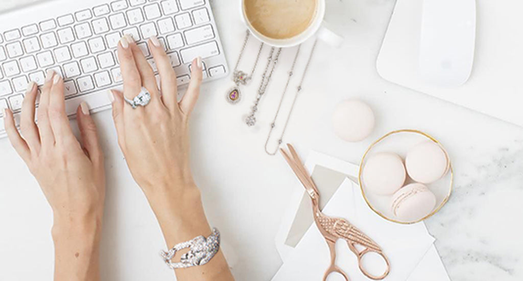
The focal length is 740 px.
- the rose gold scissors length estimate (inches): 6.9
- breadth of the macaron at (427, 162) (inches): 1.8
- the silver cuff bracelet at (194, 252) vs the keyboard key at (199, 51) bigger: silver cuff bracelet
- required jaw opening for the pink macaron at (413, 202) (inches): 1.9
- the rose gold scissors depth (inches): 31.9
